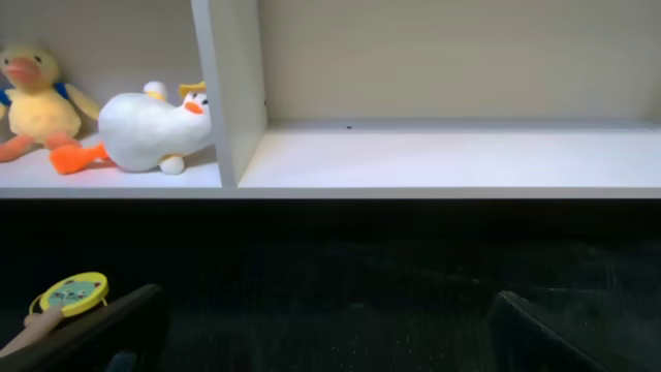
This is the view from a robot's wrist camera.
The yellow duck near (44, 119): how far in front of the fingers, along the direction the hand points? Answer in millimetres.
295 mm.
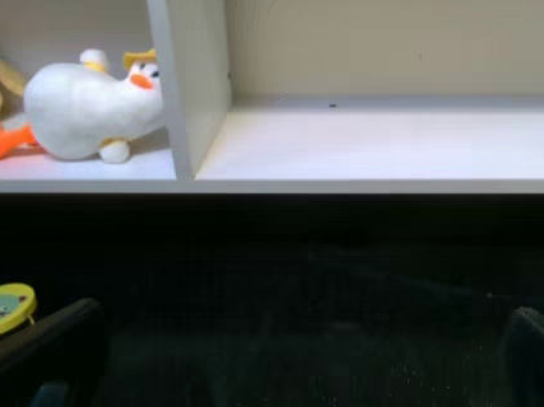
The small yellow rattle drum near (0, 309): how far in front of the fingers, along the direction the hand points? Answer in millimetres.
137 mm.
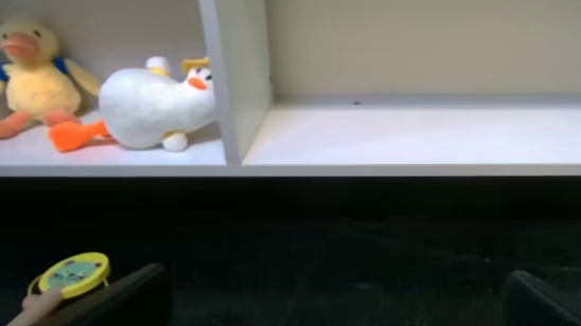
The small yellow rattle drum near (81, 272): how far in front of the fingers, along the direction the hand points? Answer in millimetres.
137 mm.
